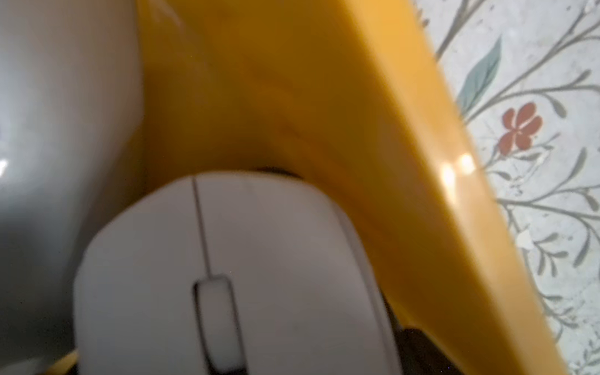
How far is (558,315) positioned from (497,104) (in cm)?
8.6

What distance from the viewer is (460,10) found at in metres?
0.104

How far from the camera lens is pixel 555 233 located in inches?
5.63

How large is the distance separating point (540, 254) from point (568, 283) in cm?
2.0

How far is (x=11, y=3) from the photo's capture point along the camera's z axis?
51mm

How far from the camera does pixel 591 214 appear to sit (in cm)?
14.5

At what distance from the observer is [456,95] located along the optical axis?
114 mm

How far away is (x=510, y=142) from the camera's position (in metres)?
0.124

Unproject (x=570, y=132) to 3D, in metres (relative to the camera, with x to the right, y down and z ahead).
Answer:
(0.085, -0.018, 0.129)

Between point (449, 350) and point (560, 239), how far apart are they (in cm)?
8.9

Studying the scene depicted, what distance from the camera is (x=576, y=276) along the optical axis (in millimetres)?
154

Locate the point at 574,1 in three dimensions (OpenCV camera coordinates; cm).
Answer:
(7.8, -5.1, 11.3)

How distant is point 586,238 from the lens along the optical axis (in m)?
0.148

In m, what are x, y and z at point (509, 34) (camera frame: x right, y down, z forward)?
(0.059, -0.042, 0.111)

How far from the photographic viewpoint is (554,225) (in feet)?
0.465
